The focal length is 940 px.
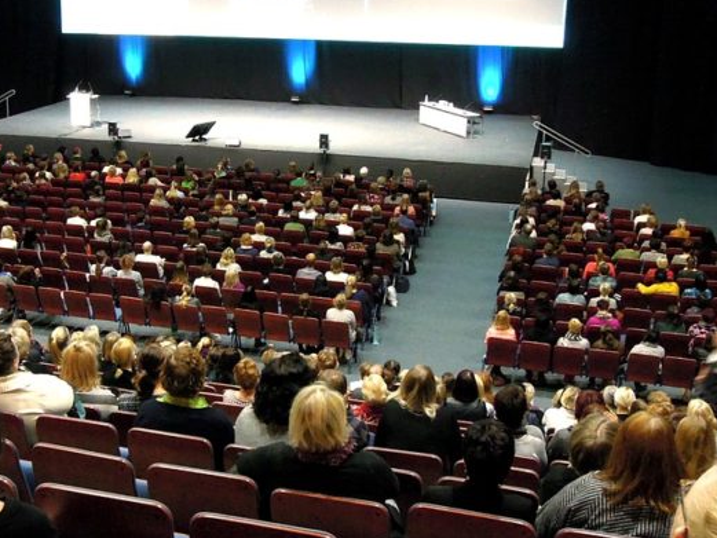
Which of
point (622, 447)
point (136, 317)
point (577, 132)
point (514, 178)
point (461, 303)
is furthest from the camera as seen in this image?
point (577, 132)

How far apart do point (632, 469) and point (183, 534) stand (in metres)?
1.60

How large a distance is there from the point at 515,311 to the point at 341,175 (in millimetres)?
6067

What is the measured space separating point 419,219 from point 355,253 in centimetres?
290

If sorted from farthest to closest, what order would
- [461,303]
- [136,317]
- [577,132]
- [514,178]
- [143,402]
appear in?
[577,132] > [514,178] > [461,303] > [136,317] > [143,402]

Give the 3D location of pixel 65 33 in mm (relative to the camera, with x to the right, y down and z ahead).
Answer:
(-7334, -5914, 22759)

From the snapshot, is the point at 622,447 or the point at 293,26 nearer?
the point at 622,447

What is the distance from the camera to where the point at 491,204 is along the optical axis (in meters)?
17.1

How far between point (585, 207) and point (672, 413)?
9507 millimetres

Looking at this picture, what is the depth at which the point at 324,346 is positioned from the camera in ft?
33.1

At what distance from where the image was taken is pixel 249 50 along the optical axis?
75.8 feet

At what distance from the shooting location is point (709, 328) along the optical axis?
33.6 feet

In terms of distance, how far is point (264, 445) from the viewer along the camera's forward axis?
4.17 metres

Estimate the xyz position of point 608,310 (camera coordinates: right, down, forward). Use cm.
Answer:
(259, 42, 1037)

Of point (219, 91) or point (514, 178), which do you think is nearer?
point (514, 178)

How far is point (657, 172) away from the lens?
19.3 meters

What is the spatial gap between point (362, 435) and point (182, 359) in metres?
1.07

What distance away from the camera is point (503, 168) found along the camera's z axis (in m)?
17.0

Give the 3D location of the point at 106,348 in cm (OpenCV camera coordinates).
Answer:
(-187, 60, 688)

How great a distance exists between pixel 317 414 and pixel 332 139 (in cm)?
1574

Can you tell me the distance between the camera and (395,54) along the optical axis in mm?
22492

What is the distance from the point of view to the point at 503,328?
381 inches
